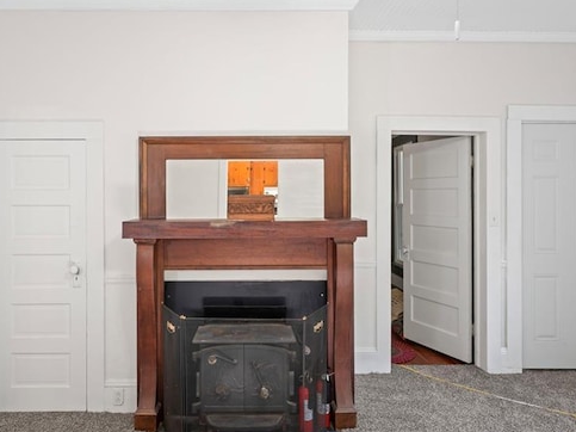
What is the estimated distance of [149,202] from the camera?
2844 mm

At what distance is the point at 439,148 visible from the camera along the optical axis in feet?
14.0

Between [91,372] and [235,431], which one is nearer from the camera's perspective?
[235,431]

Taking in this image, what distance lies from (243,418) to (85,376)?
1.17 metres

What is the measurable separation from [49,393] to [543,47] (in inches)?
176

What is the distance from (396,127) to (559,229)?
157 centimetres

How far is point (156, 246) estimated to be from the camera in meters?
2.79

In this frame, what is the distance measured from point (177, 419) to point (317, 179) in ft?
5.35

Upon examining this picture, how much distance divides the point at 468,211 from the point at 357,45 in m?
1.64

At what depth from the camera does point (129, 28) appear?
9.84 feet

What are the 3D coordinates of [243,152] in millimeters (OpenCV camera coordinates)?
(-281, -401, 2920)

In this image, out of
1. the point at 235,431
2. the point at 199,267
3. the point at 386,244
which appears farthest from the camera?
the point at 386,244

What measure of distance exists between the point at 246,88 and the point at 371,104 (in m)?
1.19

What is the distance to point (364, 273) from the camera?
3.74m

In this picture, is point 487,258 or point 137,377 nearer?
point 137,377

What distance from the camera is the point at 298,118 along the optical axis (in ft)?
10.0

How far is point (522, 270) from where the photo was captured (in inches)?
154

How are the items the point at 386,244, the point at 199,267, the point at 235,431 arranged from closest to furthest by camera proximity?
the point at 235,431, the point at 199,267, the point at 386,244

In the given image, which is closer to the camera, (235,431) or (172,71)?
(235,431)

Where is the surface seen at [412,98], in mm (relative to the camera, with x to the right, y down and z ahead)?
(978, -932, 3808)

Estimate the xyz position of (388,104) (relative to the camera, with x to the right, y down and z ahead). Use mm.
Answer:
(789, -885, 3795)

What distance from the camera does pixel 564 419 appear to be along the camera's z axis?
2967 mm

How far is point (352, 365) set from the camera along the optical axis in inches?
110
